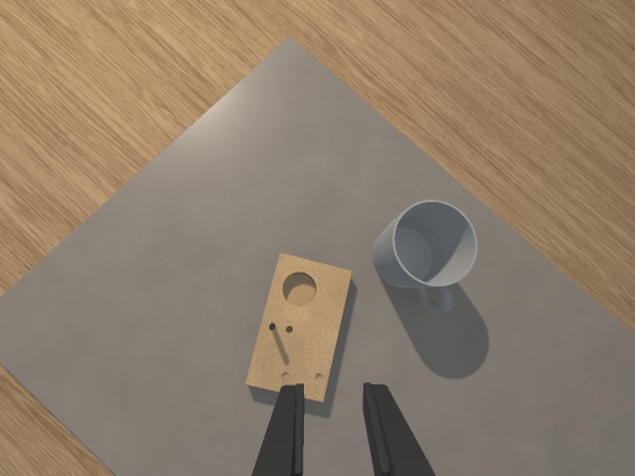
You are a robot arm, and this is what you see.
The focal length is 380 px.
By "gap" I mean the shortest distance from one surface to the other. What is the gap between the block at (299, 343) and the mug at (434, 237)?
Roughly 0.03m.
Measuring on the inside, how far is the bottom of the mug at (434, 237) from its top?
Roughly 0.10m.
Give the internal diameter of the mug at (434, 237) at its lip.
Roughly 0.08m.
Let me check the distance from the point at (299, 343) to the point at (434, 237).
Roughly 0.20m.
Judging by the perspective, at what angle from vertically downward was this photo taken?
Roughly 12°.
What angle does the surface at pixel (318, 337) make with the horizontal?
Roughly 0°.
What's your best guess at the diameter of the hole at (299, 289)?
Roughly 0.04m.
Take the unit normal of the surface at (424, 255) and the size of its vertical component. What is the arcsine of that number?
Roughly 89°.
